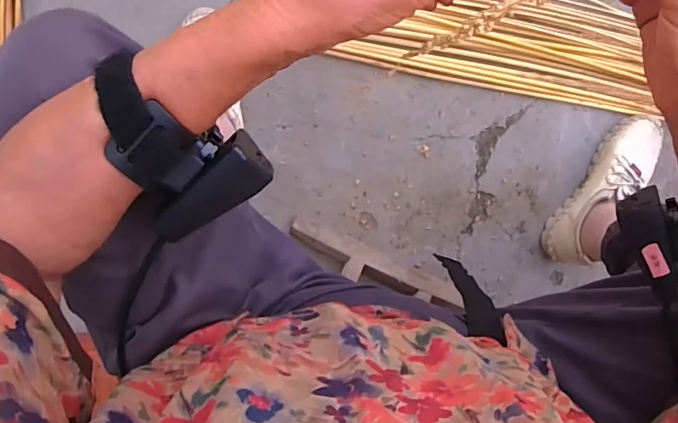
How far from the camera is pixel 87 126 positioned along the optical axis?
8.62 inches

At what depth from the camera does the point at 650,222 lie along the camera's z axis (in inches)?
10.72

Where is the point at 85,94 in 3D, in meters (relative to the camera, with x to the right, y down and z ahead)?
(-0.120, -0.049, 0.221)

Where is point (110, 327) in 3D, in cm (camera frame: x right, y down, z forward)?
(-16.5, 9.0, 34.9)

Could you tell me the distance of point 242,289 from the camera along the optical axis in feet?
1.270

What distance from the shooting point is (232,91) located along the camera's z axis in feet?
0.767

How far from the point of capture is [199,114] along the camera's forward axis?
0.235m

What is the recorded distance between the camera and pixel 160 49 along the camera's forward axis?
0.221 m

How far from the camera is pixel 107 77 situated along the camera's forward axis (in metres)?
0.225

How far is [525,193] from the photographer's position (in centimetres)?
69.6

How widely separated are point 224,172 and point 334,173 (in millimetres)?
439

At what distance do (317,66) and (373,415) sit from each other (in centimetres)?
52.5

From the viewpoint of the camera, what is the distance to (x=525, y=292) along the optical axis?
0.727 metres

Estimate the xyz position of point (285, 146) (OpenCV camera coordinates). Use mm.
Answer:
(-72, -86, 700)
